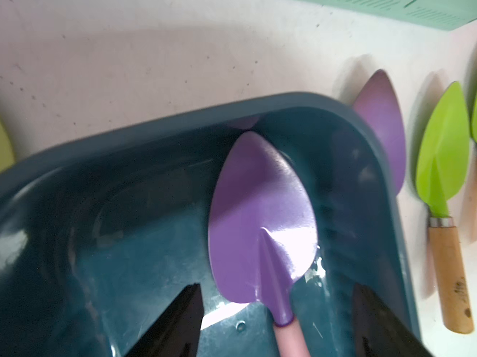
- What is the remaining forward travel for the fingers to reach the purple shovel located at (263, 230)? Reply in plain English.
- Roughly 5.7 cm ahead of the tips.
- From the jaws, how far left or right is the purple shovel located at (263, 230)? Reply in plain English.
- About 0.7 cm to the left.
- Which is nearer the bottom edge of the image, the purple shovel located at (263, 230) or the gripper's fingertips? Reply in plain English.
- The gripper's fingertips are closer to the bottom edge than the purple shovel located at (263, 230).
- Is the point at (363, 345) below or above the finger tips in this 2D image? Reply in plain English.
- The point at (363, 345) appears below the finger tips in the 2D image.
